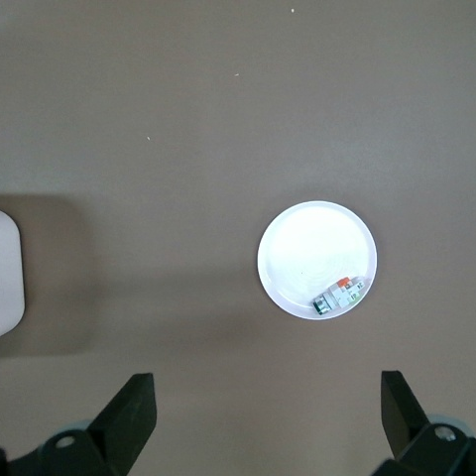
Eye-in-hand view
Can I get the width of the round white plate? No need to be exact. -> about 185 millimeters
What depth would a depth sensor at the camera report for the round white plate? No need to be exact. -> about 608 millimeters
